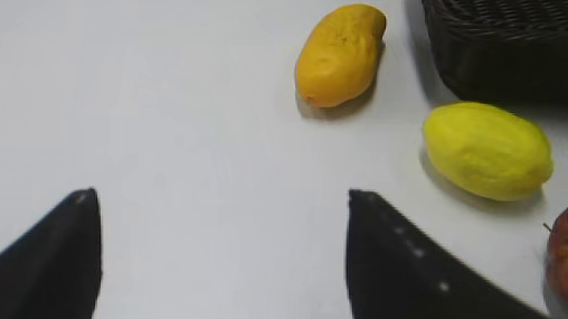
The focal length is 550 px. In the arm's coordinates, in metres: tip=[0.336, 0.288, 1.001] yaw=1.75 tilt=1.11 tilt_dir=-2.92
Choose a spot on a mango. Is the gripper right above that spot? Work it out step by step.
Mango: pixel (341, 53)
Spot straight below the gripper: below the image
Error right in the image ≈ 0.085 m
Error up in the image ≈ 0.262 m
Image right, in the arm's axes = (cos(yaw), sin(yaw)) = (cos(1.75), sin(1.75)) = (-0.178, 0.984)
Image up, in the arm's axes = (-sin(yaw), cos(yaw)) = (-0.984, -0.178)
Move = error right × image right + error up × image up = 0.085 × (-0.178, 0.984) + 0.262 × (-0.984, -0.178) = (-0.273, 0.037) m
New position = tip + move = (0.336, 0.288) + (-0.273, 0.037) = (0.063, 0.325) m
Distance to move = √((-0.273)² + 0.037²) = 0.275 m
Lined up (within 0.02 m)? 0.275 ≥ 0.02, so no
